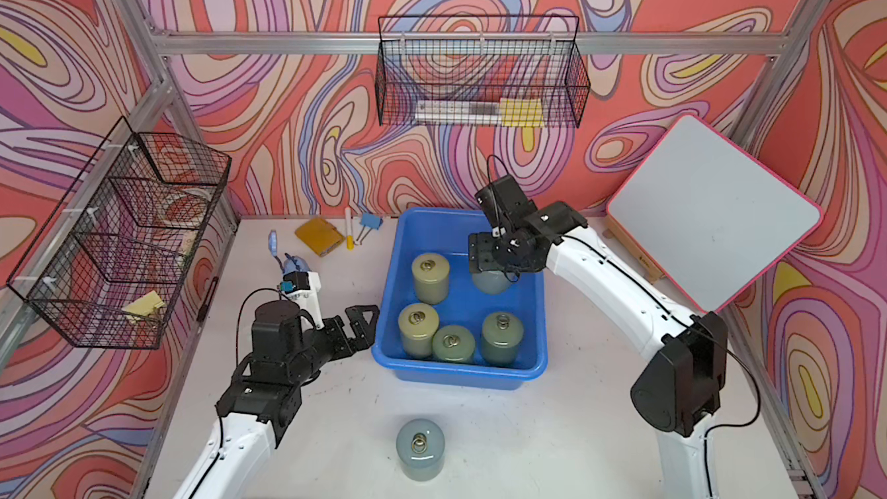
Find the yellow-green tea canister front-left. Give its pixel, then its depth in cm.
(417, 321), 91.8 cm
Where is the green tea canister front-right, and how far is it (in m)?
(503, 331), 0.914 m
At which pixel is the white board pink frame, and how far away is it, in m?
(717, 226), 0.975 m
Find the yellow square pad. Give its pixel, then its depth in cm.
(319, 234), 118.0 cm
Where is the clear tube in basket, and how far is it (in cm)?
(475, 111), 82.8 cm
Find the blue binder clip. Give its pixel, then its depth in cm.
(368, 222), 120.9 cm
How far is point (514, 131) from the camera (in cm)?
109.3
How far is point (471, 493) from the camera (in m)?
0.82
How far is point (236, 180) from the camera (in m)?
1.17
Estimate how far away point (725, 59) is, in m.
0.96
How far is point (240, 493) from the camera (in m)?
0.51
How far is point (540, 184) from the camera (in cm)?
120.1
